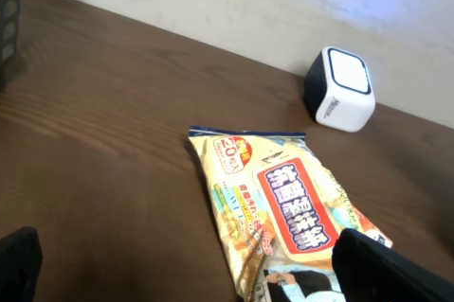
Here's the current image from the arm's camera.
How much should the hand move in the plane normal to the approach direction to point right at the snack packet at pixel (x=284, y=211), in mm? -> Right 87 millimetres, down 103 millimetres.
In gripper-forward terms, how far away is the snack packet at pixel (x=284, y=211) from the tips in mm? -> Roughly 140 millimetres.
